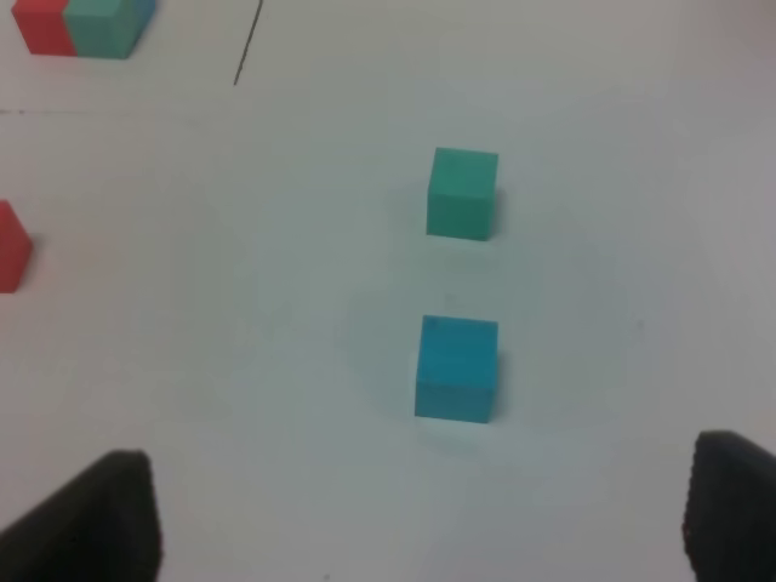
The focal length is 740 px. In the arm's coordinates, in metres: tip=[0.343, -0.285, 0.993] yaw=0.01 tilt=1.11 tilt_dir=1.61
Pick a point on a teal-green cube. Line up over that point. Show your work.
Teal-green cube: at (463, 190)
Going straight down, the gripper lands: below the picture
Offset right in the picture ≈ 0.045 m
Offset up in the picture ≈ 0.297 m
Picture right, in the arm's axes = (cos(yaw), sin(yaw)) = (cos(0.01), sin(0.01)) = (1.000, 0.010)
Picture up, in the arm's axes = (-sin(yaw), cos(yaw)) = (-0.010, 1.000)
Move = offset right * picture right + offset up * picture up = 0.045 * (1.000, 0.010) + 0.297 * (-0.010, 1.000) = (0.042, 0.297) m
New position = tip + move = (0.343, -0.285) + (0.042, 0.297) = (0.385, 0.012) m
Distance to move = sqrt(0.042^2 + 0.297^2) = 0.300 m
Lined up already (within 0.02 m)? 0.300 >= 0.02, so no
